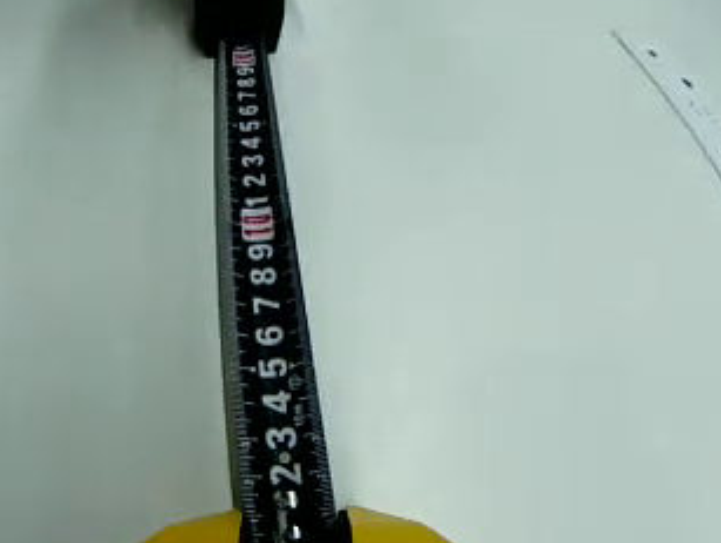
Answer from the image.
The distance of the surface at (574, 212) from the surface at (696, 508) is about 5.3 inches.
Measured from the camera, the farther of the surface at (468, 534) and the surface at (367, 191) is the surface at (367, 191).
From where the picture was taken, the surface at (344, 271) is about 6.8 inches away.
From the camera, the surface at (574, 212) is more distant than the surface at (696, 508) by 2.6 inches.
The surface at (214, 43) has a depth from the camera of 8.3 inches.
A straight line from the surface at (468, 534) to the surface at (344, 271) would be 3.8 inches long.
